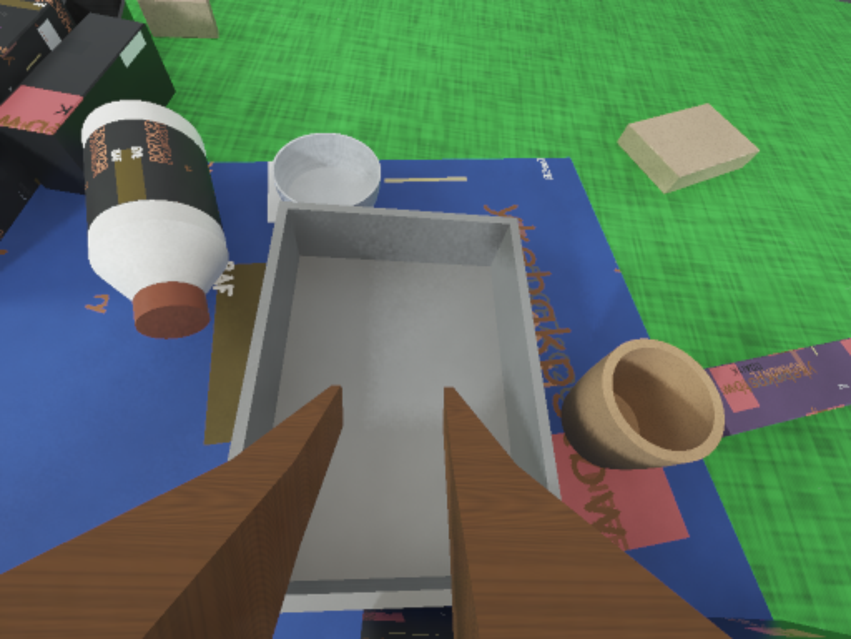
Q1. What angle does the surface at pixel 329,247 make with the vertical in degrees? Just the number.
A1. 0

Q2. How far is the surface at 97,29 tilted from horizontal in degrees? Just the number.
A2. 0

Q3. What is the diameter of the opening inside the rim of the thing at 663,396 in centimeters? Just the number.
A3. 4.6

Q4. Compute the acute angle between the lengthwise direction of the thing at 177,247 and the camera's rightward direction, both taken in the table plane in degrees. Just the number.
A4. 68

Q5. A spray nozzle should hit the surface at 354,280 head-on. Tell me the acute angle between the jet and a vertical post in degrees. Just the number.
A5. 0

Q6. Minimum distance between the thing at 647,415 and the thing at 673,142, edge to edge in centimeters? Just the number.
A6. 17.9

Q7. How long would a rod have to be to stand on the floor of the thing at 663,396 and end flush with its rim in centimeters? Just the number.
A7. 5.0

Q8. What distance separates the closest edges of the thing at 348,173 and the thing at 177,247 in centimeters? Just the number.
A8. 3.3

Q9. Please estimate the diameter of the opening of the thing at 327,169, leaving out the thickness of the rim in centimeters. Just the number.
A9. 6.3

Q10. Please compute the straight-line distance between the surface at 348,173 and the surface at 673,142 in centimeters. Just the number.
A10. 25.9

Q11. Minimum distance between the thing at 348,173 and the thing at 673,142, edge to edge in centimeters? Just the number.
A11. 21.4

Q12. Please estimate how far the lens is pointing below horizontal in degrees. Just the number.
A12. 62

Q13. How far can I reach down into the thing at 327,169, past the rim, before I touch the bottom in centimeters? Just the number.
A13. 2.3

